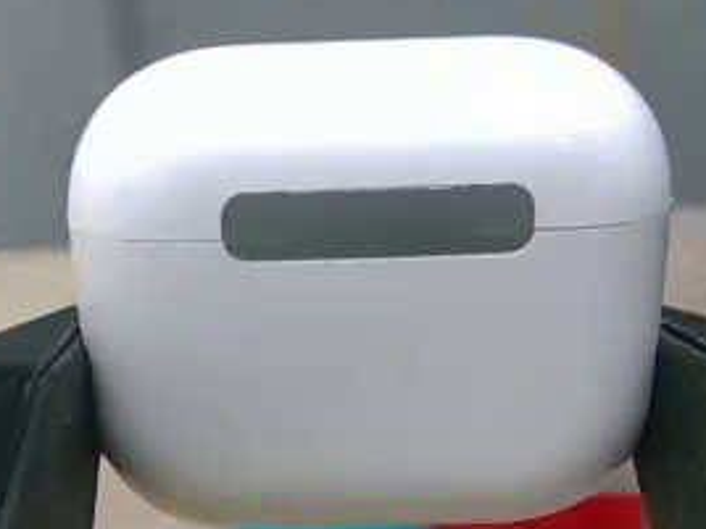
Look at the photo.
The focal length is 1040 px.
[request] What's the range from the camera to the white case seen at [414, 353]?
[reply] From the viewpoint of this photo, the white case seen at [414, 353] is 8.6 centimetres away.
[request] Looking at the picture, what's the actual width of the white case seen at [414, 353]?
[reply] A gripper closing on the white case seen at [414, 353] needs an opening of about 4.8 centimetres.
